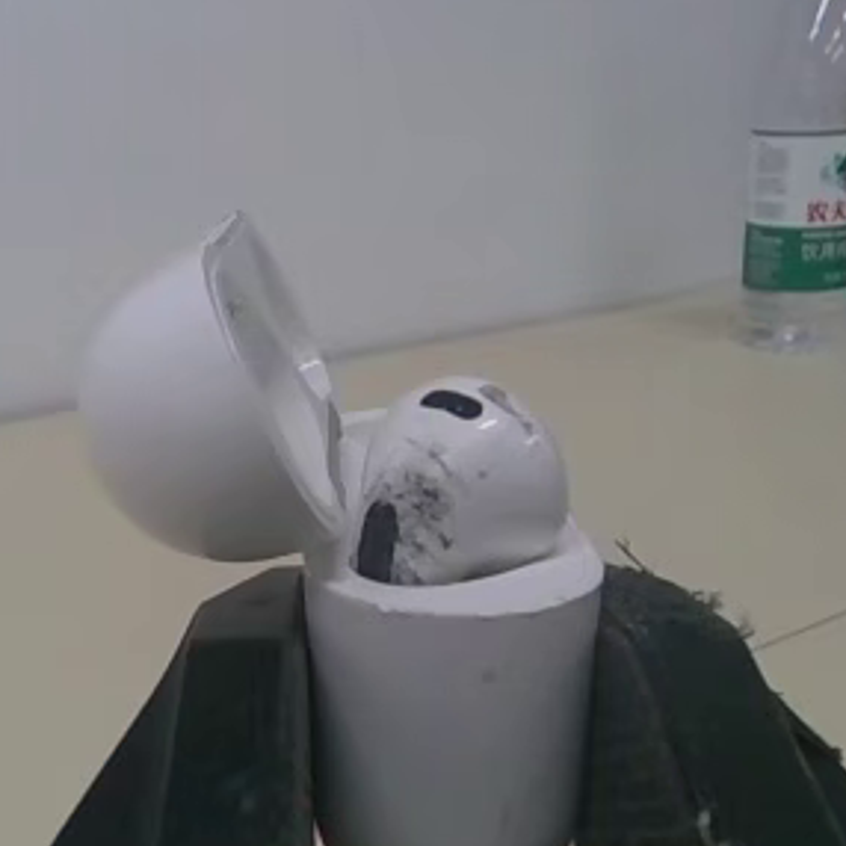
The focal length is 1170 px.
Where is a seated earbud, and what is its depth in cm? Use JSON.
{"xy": [462, 489], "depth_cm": 7.7}
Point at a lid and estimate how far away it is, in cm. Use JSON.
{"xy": [205, 388], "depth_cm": 7.0}
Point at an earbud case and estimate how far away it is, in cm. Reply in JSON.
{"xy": [448, 684], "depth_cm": 7.5}
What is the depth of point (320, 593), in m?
0.078
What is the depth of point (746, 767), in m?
0.066
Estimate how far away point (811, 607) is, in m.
0.375
